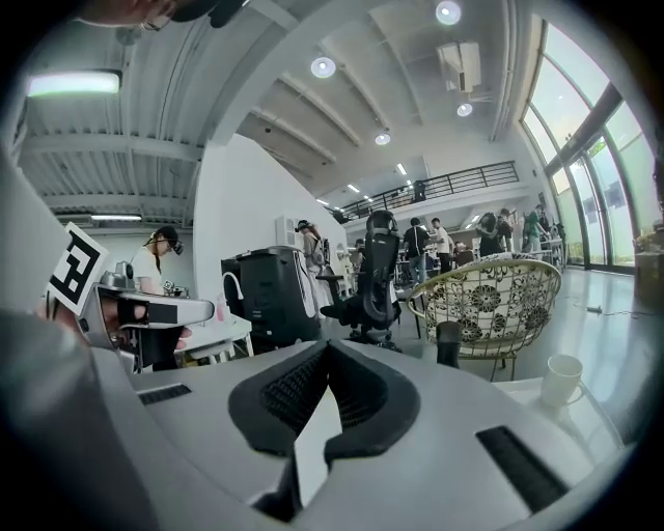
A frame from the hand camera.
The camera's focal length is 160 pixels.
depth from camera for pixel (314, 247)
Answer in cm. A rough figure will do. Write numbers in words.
Two hundred twenty-four centimetres
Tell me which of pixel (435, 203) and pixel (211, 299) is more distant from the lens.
Pixel (435, 203)
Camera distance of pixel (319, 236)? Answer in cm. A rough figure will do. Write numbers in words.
Two hundred thirty-four centimetres
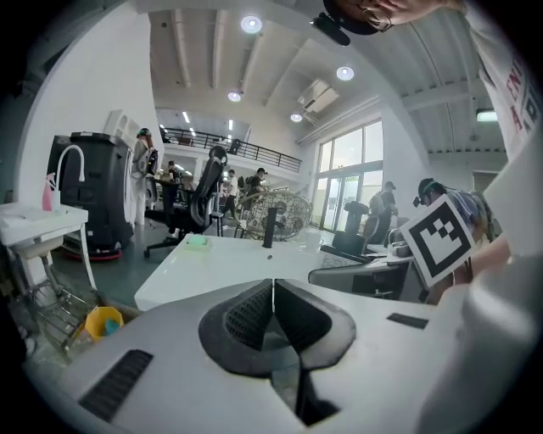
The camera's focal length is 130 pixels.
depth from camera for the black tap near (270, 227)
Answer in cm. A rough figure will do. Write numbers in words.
Fifty-five centimetres
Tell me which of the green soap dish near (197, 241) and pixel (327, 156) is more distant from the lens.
Pixel (327, 156)
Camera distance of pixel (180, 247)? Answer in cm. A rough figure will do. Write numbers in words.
Thirty-six centimetres
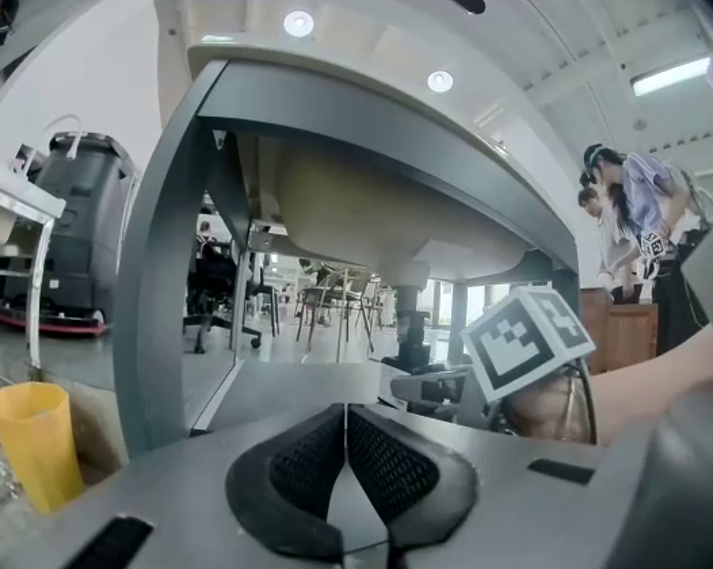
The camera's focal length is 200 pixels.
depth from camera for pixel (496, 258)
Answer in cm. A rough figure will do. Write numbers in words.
Thirty-two centimetres
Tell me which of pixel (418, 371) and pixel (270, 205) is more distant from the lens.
Pixel (270, 205)
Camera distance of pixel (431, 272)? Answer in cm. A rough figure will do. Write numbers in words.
Thirty-nine centimetres
